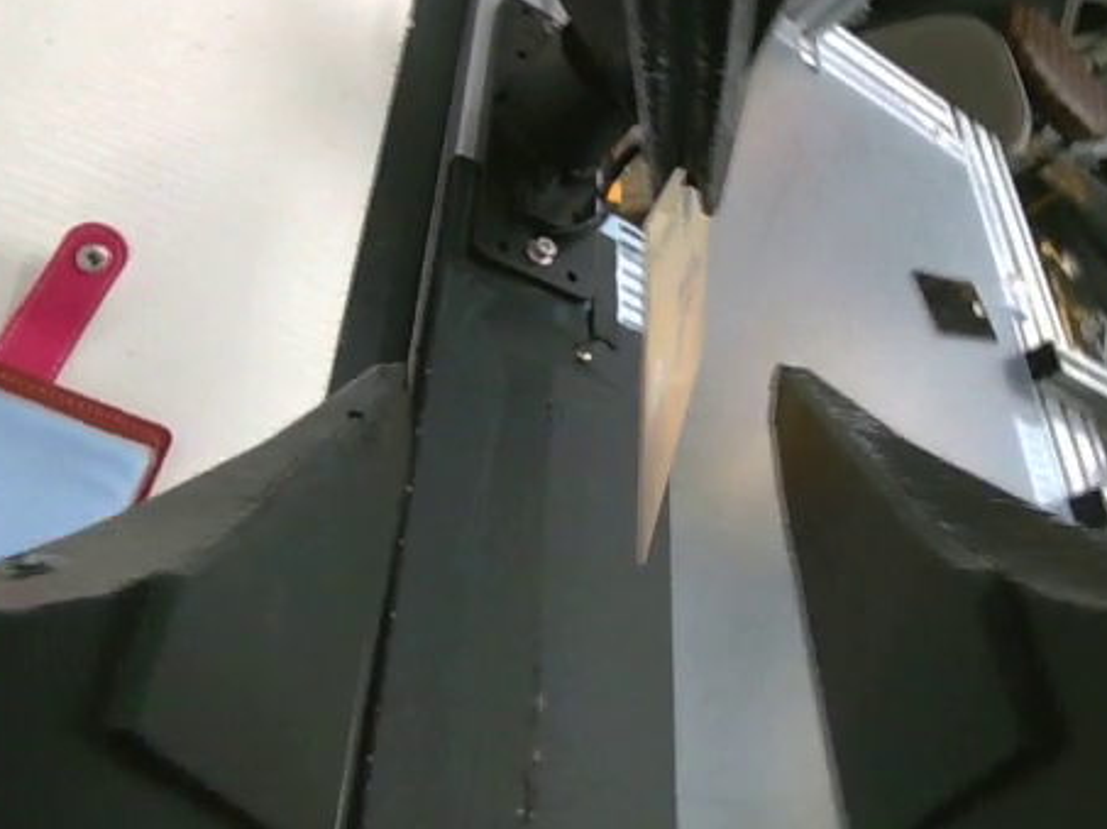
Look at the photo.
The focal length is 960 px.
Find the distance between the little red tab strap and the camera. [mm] 311
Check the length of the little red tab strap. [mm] 53
